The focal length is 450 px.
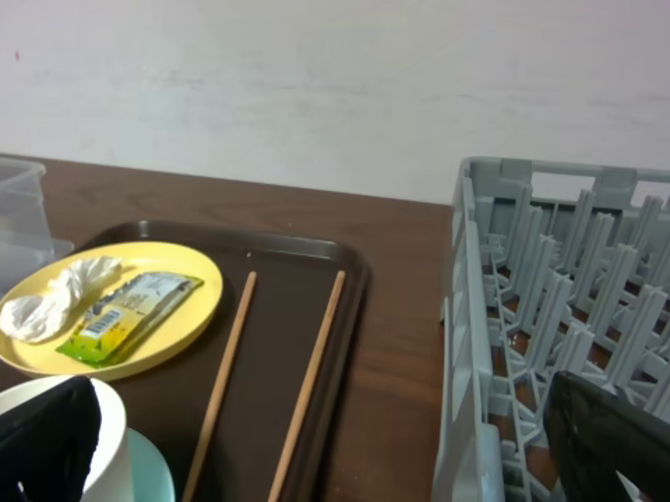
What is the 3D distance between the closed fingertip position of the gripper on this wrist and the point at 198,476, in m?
0.208

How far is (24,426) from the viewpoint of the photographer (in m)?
0.071

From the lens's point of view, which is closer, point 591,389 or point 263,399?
point 591,389

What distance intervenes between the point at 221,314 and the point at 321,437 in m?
0.152

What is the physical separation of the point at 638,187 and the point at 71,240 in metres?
0.605

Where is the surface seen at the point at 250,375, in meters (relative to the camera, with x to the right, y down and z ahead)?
(-0.063, 0.092, 0.332)

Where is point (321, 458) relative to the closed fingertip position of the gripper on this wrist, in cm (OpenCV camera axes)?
(-0.4, 9.4, 18.5)

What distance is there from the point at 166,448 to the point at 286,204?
37.2 cm

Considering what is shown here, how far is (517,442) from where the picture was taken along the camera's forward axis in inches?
10.81

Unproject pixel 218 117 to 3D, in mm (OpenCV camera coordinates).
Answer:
(-165, -188, 629)

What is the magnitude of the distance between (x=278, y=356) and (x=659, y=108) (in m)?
0.480

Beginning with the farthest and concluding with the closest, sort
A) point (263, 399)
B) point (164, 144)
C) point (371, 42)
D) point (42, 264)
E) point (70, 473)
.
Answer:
point (164, 144) → point (371, 42) → point (42, 264) → point (263, 399) → point (70, 473)

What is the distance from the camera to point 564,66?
502mm

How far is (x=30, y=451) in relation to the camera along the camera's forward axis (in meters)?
0.072

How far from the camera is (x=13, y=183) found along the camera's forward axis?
1.261 feet

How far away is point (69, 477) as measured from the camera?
0.274 ft

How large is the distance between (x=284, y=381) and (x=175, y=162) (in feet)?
1.540

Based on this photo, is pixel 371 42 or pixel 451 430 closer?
pixel 451 430

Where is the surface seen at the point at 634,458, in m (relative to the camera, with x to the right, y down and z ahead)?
(0.047, 0.032, 0.072)

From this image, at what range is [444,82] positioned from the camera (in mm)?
539

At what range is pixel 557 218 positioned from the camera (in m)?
0.474

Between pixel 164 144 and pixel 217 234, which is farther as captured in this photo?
pixel 164 144

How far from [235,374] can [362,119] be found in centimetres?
37.5

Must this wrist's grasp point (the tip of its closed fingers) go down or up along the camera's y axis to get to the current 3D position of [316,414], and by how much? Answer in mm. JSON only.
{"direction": "down", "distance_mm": 75}

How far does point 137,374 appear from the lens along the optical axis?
1.077 feet

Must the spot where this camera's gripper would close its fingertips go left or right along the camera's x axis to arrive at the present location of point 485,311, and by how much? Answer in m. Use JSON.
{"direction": "right", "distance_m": 0.085}

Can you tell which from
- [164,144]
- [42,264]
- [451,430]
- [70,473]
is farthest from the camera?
[164,144]
